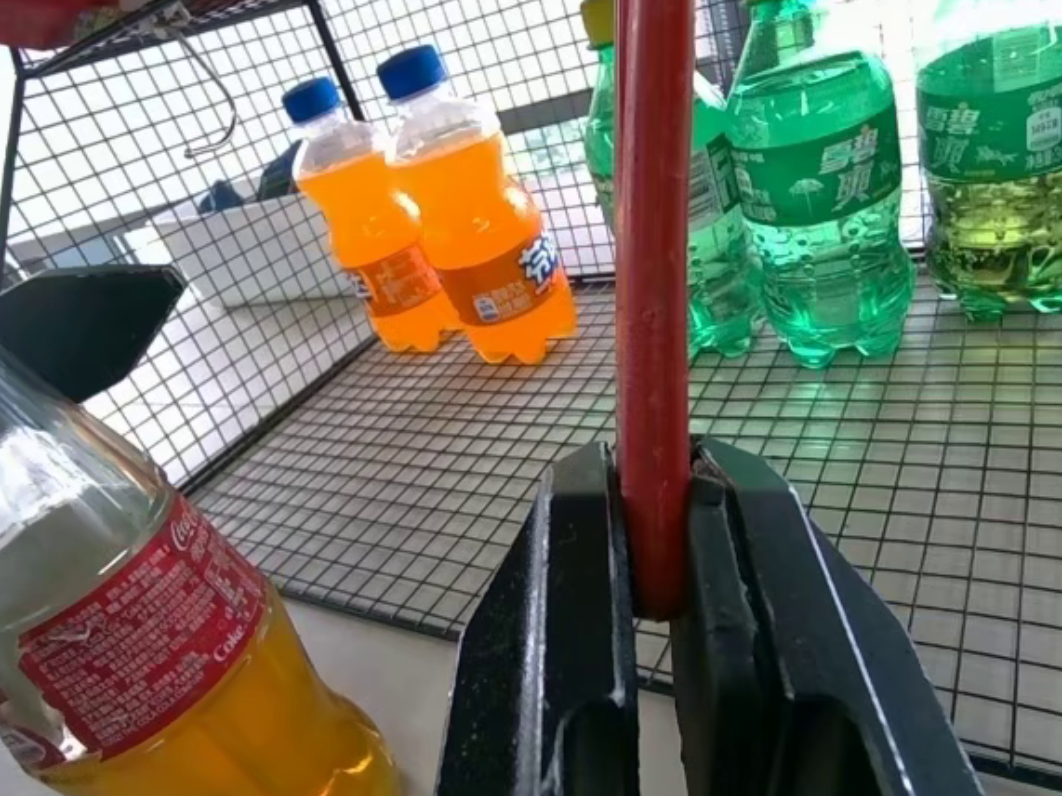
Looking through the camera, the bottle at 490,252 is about 14.1 in away.
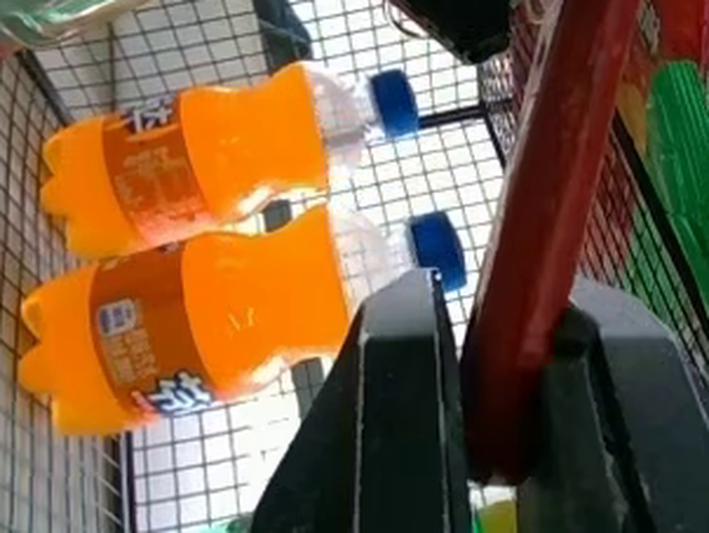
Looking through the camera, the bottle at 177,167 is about 15.0 in away.
